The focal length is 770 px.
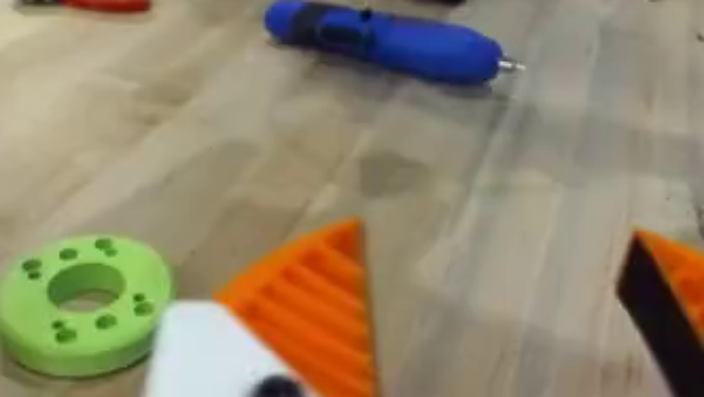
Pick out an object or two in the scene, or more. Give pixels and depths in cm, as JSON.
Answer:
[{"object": "screwdriver", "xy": [382, 43], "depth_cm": 63.9}, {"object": "green disc", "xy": [83, 302], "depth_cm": 39.4}]

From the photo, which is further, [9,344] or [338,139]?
[338,139]

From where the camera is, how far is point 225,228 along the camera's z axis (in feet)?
1.514

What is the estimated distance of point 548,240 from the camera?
0.478 metres

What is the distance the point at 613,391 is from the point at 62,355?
26.3cm

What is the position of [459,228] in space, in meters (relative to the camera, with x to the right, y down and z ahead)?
(0.066, 0.018, 0.482)

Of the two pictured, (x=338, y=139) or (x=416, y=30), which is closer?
(x=338, y=139)

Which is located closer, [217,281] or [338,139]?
[217,281]

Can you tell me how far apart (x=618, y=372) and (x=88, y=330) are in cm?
26.1

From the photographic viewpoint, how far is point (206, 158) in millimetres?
522

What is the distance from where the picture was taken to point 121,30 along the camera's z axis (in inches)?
26.93

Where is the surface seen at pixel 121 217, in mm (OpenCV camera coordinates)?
(-140, 12, 461)

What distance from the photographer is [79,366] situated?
1.144ft

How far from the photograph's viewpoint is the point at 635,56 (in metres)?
0.725

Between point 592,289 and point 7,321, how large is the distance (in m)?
0.311

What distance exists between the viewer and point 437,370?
1.258ft

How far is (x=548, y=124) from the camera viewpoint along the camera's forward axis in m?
0.602

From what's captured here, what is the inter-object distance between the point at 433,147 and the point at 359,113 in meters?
0.069
